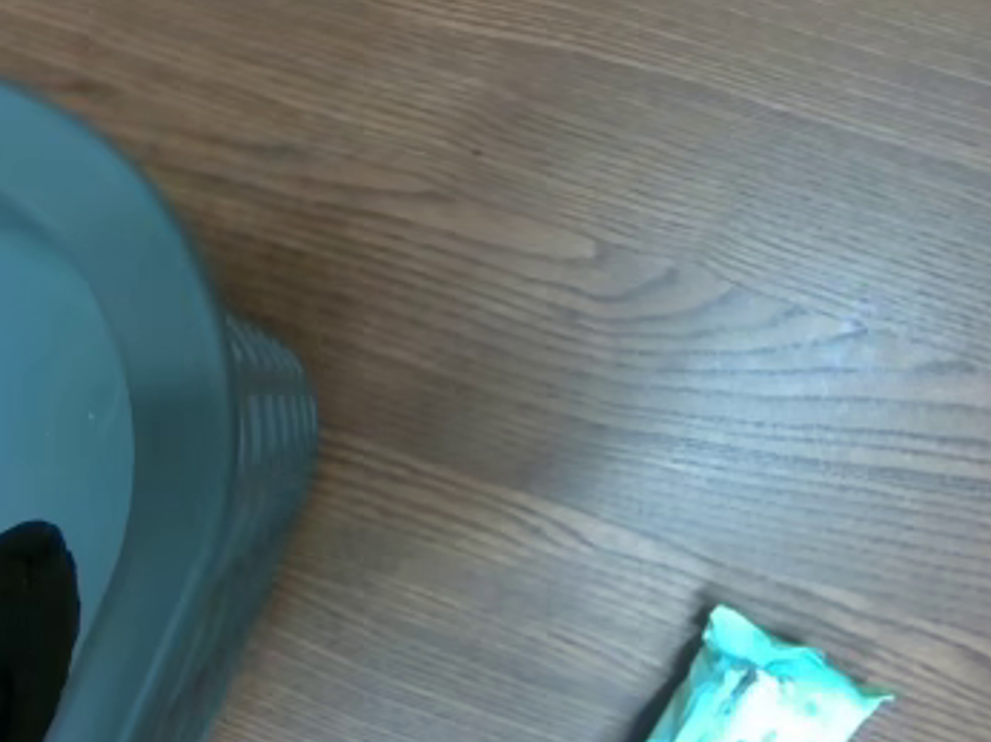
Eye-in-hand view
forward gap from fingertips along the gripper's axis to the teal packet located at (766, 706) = 19.2 cm.
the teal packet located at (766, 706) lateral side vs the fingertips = Right.
